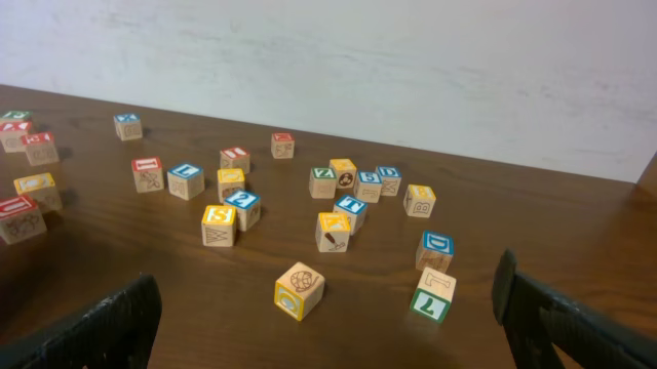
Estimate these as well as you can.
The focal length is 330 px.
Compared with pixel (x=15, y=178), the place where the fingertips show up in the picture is lower.
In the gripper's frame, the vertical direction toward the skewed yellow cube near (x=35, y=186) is down.
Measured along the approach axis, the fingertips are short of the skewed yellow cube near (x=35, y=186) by 227 mm.
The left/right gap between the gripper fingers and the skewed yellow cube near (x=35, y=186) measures 294 mm to the left.
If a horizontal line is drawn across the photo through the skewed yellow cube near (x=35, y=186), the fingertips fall below it.
